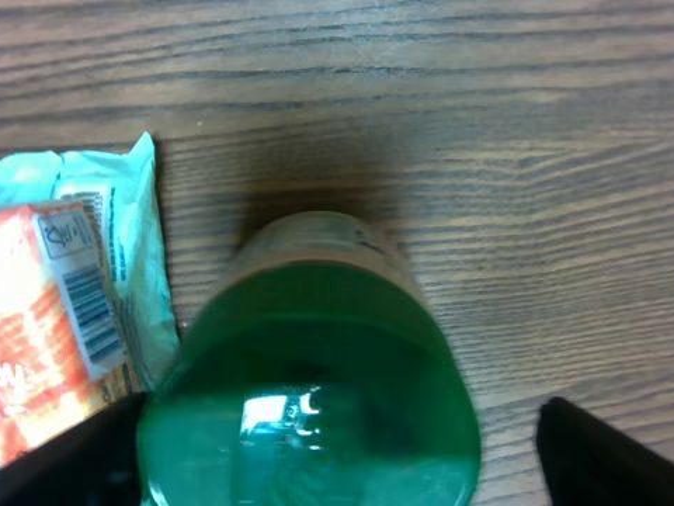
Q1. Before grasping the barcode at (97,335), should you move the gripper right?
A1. No.

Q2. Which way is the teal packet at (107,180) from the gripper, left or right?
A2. left

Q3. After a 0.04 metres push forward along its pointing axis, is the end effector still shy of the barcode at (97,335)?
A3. No.

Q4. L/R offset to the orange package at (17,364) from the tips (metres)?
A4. left 0.083

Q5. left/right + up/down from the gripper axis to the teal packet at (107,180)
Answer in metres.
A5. left 0.073 and up 0.033

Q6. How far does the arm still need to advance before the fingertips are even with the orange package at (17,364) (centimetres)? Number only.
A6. 1.9

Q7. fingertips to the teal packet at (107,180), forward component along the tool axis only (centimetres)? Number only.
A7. 6.2

